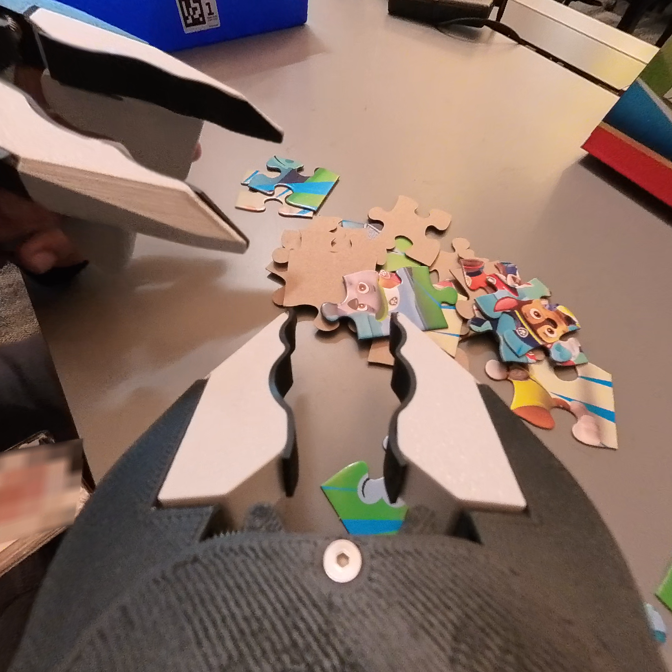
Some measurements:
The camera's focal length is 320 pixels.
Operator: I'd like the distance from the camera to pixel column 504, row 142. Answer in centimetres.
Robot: The camera is 29.9 cm from pixel column 504, row 142.
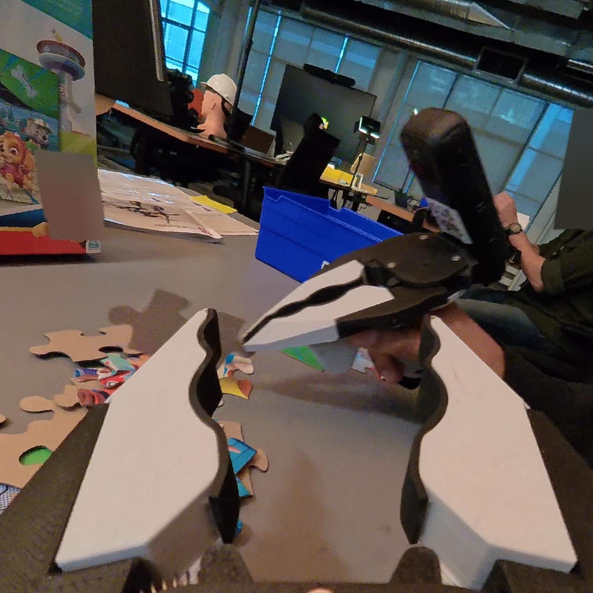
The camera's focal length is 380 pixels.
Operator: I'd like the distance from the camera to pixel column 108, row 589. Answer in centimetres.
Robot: The camera is 5.3 cm from pixel column 108, row 589.
